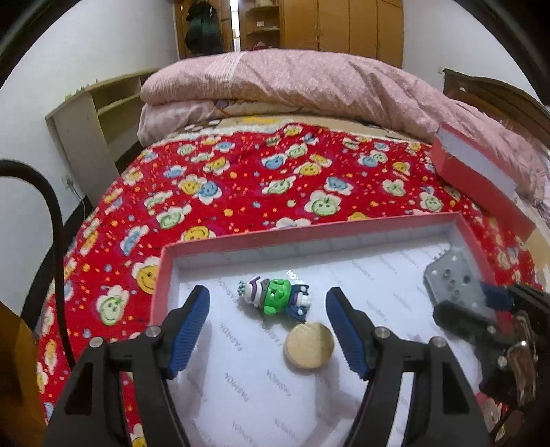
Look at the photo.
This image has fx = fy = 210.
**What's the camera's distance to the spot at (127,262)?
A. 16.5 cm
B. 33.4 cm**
A.

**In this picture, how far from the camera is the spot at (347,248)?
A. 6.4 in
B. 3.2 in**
A.

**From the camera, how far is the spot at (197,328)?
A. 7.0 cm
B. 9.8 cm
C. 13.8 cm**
B.

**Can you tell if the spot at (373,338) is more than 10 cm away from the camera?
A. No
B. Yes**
A.

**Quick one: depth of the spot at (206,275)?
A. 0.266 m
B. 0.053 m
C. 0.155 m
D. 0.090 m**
C.

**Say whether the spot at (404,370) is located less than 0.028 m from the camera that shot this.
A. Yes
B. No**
B.

